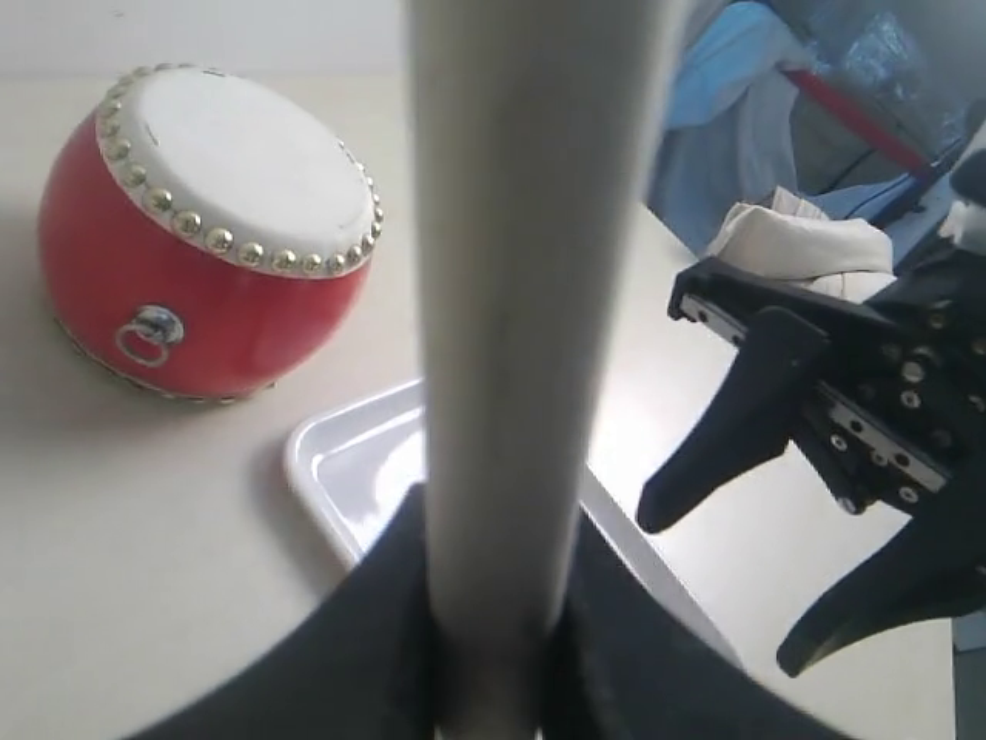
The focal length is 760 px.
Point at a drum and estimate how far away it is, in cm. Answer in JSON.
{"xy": [210, 224], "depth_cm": 29.3}
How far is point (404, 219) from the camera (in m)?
0.568
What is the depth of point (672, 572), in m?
0.470
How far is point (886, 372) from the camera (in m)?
0.234
